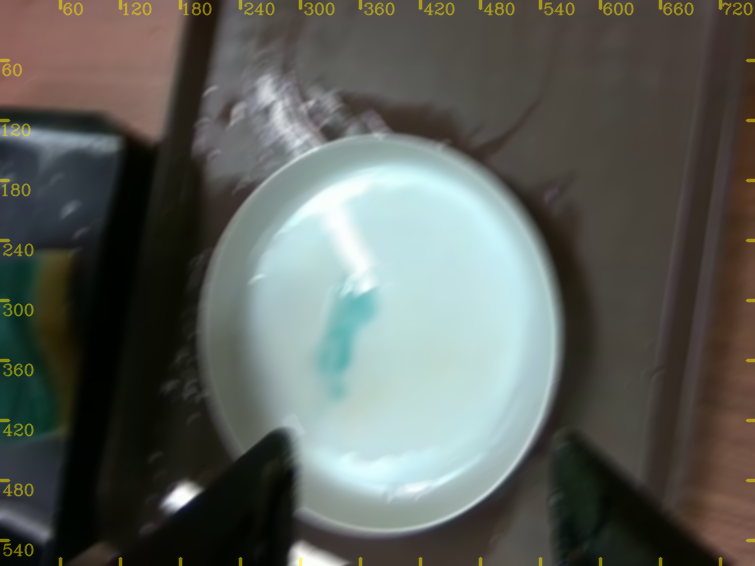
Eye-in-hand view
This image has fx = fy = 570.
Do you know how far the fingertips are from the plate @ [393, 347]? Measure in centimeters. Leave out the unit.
18.7
